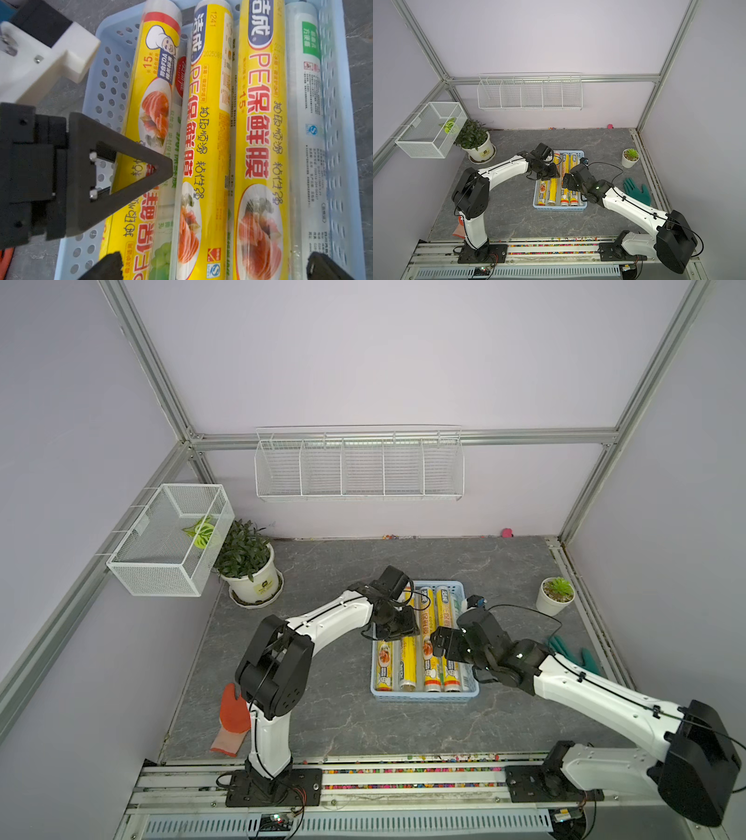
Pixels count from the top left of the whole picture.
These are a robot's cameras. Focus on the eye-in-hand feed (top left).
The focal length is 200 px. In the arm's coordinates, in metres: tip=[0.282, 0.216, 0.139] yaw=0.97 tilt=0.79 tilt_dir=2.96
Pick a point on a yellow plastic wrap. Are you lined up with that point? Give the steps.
Yellow plastic wrap: pixel (262, 164)
Where the gripper would land if it went straight down: (240, 249)
Gap right in the image ~ 0.017 m
Gap up in the image ~ 0.054 m
Image right, in the arm's axes = (cos(yaw), sin(yaw)) = (cos(0.97), sin(0.97)) = (0.565, 0.825)
Image up, in the arm's axes = (-sin(yaw), cos(yaw)) = (-0.825, 0.565)
Move = gap right * image right + gap up * image up = 0.017 * (0.565, 0.825) + 0.054 * (-0.825, 0.565) = (-0.035, 0.045) m
Target = tip + move = (0.282, 0.216) + (-0.035, 0.045) = (0.247, 0.261) m
Distance to move = sqrt((-0.035)**2 + 0.045**2) = 0.057 m
Lined up (within 0.02 m)? 0.057 >= 0.02, so no
